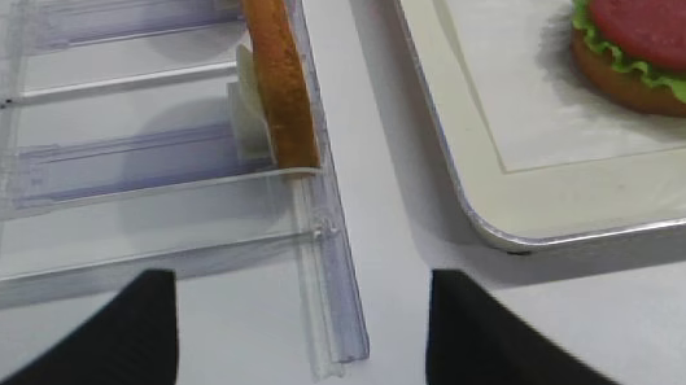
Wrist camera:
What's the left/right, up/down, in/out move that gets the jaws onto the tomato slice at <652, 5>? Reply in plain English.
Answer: Estimate: 18.9 cm to the right, 2.6 cm up and 24.5 cm forward.
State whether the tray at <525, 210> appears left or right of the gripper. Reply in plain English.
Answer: Should be right.
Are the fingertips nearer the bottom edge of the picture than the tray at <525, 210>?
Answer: Yes.
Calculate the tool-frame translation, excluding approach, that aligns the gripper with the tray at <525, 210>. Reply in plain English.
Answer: The alignment correction needed for the tray at <525, 210> in the gripper's frame is 11.0 cm to the right and 6.2 cm down.
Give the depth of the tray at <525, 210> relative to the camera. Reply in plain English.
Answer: 30.9 cm from the camera.
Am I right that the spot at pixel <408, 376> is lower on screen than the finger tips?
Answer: Yes.
